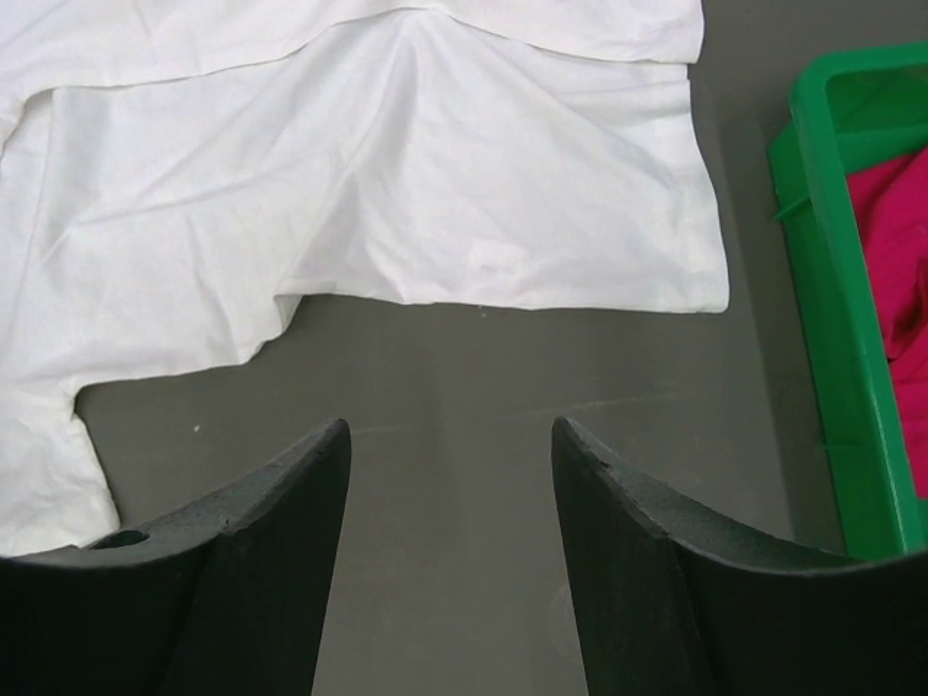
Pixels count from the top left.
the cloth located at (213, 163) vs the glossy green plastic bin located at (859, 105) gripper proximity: the cloth
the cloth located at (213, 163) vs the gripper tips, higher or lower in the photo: higher
